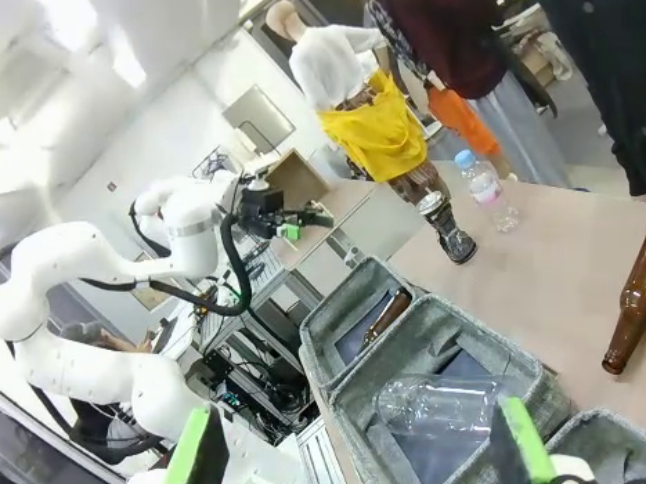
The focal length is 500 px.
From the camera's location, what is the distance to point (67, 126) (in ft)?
13.001

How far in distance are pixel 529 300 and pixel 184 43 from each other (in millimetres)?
4868

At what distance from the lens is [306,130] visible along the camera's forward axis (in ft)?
19.039

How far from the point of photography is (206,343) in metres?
2.197

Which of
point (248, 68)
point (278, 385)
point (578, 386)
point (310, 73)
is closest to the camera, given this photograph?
point (578, 386)

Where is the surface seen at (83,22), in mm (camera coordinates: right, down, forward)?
(-1545, -1439, 2798)

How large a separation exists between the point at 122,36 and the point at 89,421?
2.772m

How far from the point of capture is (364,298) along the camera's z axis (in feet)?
3.341

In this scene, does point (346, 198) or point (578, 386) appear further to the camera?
point (346, 198)

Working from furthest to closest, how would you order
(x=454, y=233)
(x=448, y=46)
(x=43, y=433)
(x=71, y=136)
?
(x=71, y=136), (x=43, y=433), (x=448, y=46), (x=454, y=233)

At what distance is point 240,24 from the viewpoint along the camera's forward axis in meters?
5.485

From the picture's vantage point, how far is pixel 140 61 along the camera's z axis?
416.3 cm

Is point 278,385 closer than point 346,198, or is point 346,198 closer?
point 346,198

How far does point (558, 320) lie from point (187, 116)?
5517 millimetres

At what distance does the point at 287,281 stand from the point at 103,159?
4.013 m

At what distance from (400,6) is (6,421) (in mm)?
3861

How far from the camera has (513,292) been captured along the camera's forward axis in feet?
2.356

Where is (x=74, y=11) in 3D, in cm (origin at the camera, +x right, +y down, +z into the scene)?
(-150.5, -141.6, 257.6)

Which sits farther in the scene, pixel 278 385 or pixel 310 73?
pixel 278 385

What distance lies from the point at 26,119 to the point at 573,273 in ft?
12.103

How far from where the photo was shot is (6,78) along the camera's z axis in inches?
98.43

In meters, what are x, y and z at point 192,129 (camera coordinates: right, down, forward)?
(-1.496, -1.309, 5.581)

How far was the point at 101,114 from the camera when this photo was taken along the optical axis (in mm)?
4415
